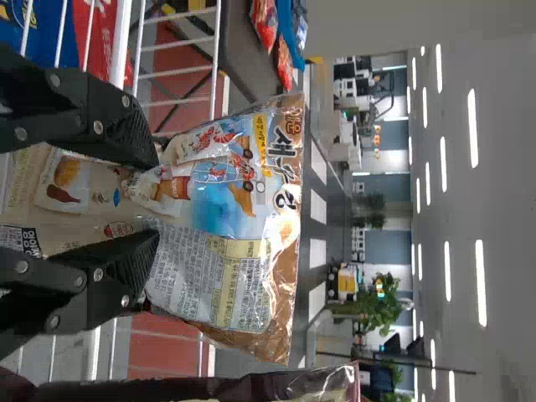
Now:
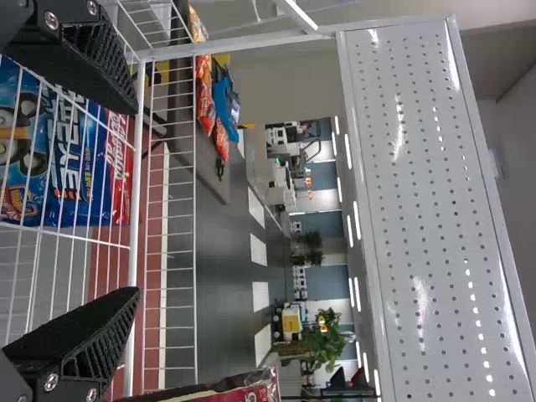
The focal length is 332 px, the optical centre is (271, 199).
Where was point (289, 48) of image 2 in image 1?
out of view
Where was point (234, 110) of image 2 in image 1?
[300, 29]
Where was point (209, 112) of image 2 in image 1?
[270, 18]
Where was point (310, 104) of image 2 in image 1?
[393, 30]
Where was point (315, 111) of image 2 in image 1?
[398, 40]
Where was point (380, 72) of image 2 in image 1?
out of view
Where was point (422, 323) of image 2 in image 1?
out of view
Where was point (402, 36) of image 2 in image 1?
out of view
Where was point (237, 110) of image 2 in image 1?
[304, 31]
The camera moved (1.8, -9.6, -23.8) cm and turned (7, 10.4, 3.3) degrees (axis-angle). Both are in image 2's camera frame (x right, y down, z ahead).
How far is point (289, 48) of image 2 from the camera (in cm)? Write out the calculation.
Match in image 1: out of view, so can't triangulate
Depth by eye ≈ 190.3 cm
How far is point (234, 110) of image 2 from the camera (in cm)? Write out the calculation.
Match in image 1: (300, 29)
Lens distortion: small
Corrected for the turn = (300, 29) rotated by (-7, -10.4, -3.3) degrees = (231, 77)
Parallax in y = 77 - 110 = -33 px
Pixels from centre = 77 - 199 = -122 px
Depth = (focal length · move down - pixels from centre · move ahead) / parallax = (332 · (-9.6) - (-122) · (-23.8)) / (-33) = (-3187.2 - 2903.6) / (-33) = -6090.8 / (-33) = 184.6 cm
